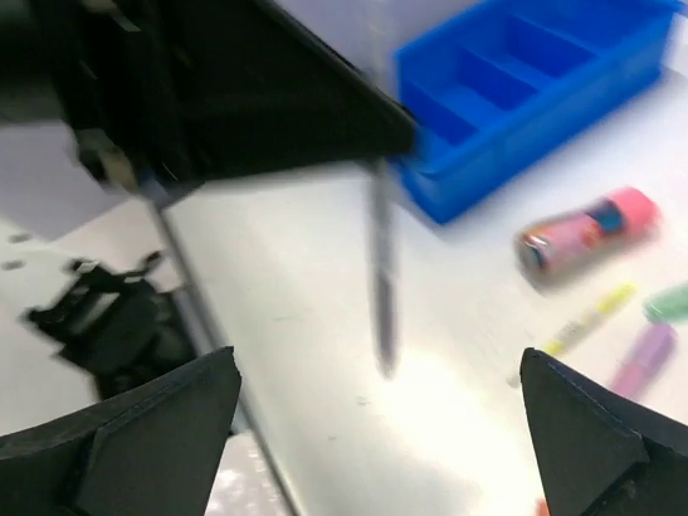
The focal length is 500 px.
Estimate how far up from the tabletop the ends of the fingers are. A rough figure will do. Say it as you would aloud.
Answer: Eleven inches.
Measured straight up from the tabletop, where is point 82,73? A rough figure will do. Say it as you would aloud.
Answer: Thirteen inches.
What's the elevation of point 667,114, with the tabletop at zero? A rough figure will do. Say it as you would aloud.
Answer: Zero inches.
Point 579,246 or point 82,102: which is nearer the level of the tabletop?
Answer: Point 579,246.
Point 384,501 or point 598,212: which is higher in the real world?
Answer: Point 598,212.
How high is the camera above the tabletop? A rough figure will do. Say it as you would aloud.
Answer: Sixteen inches.
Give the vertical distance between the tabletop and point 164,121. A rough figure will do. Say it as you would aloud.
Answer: Thirteen inches.
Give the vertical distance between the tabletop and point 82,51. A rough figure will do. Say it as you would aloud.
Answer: Fourteen inches.
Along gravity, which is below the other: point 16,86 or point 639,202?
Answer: Point 639,202.
